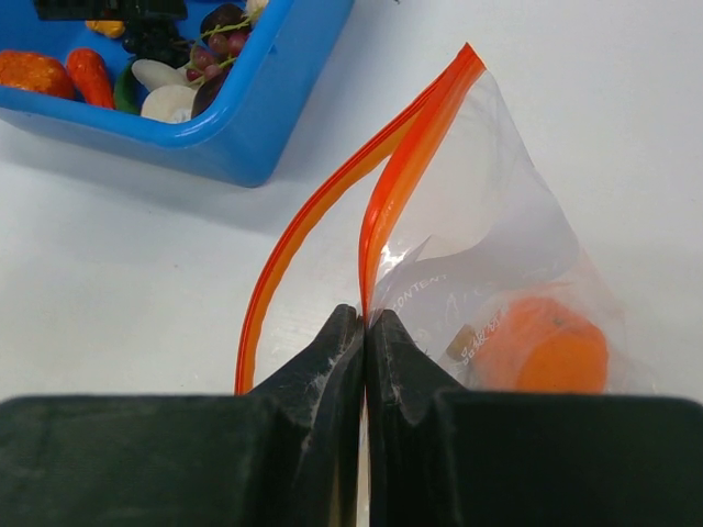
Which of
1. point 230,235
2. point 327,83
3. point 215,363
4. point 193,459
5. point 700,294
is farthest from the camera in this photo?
point 327,83

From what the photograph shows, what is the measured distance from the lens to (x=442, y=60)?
0.444m

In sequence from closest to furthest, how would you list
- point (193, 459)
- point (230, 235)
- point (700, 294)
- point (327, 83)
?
point (193, 459) → point (700, 294) → point (230, 235) → point (327, 83)

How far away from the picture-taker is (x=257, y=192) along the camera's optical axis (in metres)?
0.441

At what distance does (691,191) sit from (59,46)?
668 millimetres

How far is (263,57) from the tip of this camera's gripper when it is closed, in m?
0.253

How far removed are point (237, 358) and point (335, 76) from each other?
11.21 inches

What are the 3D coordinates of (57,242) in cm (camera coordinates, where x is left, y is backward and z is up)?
(29.1, -48.1, 2.1)

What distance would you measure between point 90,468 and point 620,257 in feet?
1.234

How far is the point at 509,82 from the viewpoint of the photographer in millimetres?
418

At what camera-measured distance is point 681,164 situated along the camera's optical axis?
1.155 feet

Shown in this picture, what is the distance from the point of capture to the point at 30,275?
474 millimetres

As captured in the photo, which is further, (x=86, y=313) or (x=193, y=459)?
(x=86, y=313)

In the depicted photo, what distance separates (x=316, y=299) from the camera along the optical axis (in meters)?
0.389

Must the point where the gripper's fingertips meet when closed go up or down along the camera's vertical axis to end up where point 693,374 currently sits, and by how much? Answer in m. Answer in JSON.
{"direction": "down", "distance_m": 0.056}

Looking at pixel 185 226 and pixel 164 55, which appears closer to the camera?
pixel 185 226

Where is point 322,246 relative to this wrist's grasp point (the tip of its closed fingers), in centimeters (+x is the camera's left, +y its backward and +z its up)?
(2.9, -25.5, 3.2)

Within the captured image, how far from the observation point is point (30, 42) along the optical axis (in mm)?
532

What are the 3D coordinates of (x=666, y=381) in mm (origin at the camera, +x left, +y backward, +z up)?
(-209, -303, -79)

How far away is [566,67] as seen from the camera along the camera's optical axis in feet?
1.341

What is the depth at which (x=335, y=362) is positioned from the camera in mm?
100

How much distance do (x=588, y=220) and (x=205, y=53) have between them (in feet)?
1.234

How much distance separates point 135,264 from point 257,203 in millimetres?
127

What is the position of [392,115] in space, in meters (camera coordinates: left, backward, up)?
(-0.038, -0.435, 0.136)

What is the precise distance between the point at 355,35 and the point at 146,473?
0.514 m

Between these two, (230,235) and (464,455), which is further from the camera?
(230,235)

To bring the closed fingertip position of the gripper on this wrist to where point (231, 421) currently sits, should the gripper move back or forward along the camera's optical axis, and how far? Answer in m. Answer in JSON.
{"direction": "back", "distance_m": 0.110}
